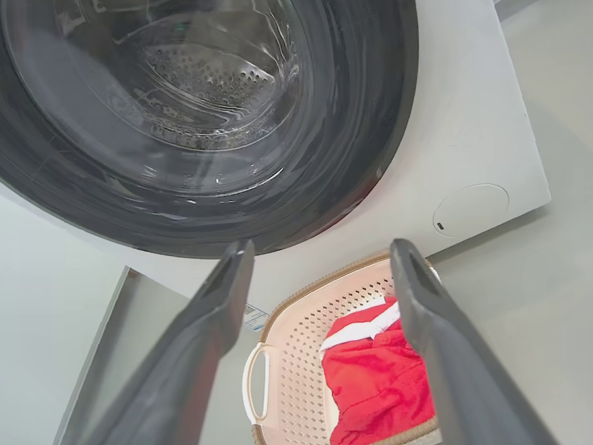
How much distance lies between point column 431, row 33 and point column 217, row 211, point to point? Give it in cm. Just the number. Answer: 33
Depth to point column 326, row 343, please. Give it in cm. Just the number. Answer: 52
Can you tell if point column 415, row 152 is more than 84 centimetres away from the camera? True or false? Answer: false
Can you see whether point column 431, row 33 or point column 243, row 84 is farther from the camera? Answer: point column 243, row 84
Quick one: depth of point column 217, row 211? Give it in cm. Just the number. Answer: 48
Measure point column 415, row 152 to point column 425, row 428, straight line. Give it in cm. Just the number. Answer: 31
